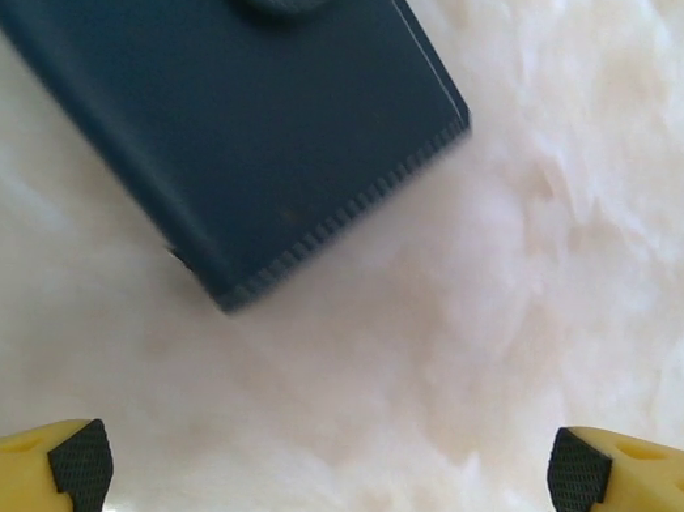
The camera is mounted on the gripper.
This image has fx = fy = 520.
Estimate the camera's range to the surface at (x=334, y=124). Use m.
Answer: 0.111 metres
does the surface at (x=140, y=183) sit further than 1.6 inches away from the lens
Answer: yes
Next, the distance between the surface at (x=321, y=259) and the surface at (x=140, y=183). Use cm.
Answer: 4.8 centimetres
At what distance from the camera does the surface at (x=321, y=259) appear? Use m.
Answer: 0.130 metres
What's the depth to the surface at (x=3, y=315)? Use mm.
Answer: 103 millimetres
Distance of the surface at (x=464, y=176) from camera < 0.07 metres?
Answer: no
